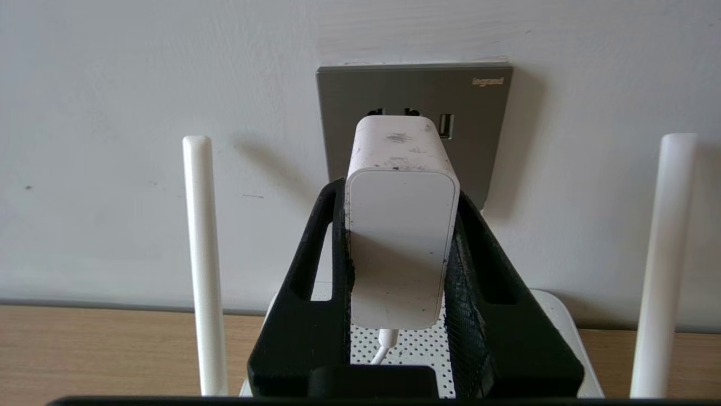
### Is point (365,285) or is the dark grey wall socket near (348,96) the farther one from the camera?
the dark grey wall socket near (348,96)

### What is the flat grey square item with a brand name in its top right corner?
It is a legrand wall socket.

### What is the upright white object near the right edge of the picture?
an antenna

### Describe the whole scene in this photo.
A black two-fingered gripper holds a white power adapter in front of a grey socket on a pale wall. Behind the gripper, a white device with upright antennas and a perforated surface sits on a light wood-grain surface.

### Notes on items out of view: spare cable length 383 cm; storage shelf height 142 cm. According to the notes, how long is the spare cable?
The spare cable is 383 cm long.

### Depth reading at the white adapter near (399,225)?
4.0 inches

